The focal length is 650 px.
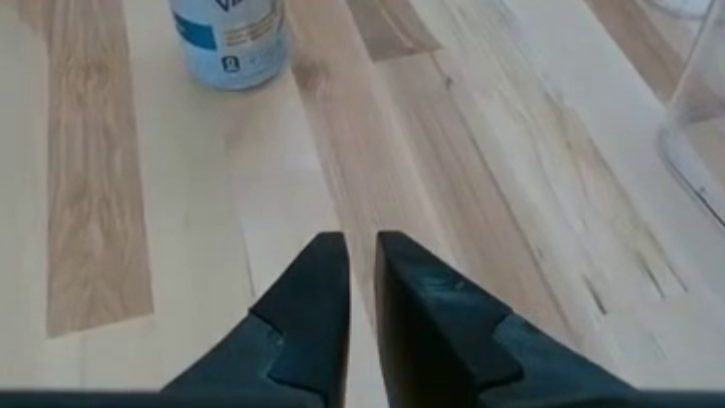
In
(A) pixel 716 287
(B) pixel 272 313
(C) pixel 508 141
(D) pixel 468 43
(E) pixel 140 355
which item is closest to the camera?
(B) pixel 272 313

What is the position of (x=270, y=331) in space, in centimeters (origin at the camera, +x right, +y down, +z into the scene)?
(-1.0, 1.4, 7.1)

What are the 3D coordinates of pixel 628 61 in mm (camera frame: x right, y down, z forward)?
(141, -77, 355)

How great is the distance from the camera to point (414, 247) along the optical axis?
0.329ft

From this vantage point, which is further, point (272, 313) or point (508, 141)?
point (508, 141)

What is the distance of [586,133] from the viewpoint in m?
0.329

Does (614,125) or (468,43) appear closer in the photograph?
(614,125)

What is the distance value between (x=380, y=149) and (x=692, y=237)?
143 millimetres

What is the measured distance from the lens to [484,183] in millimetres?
312

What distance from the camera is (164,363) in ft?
0.863

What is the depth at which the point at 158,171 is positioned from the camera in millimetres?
313

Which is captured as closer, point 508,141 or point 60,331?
point 60,331

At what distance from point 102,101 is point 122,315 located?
12.7 centimetres

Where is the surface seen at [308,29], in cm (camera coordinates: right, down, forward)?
(-3.2, -10.1, 36.8)

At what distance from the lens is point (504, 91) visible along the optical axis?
343 millimetres

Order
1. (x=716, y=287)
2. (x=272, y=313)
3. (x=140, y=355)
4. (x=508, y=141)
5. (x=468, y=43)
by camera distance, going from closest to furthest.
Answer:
(x=272, y=313)
(x=140, y=355)
(x=716, y=287)
(x=508, y=141)
(x=468, y=43)

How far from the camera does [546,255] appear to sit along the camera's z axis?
0.961ft

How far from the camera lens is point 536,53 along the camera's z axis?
1.177 feet

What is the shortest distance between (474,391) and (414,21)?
12.94 inches

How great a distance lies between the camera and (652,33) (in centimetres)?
36.6

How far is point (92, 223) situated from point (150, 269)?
40 millimetres

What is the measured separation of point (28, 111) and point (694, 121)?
344 mm
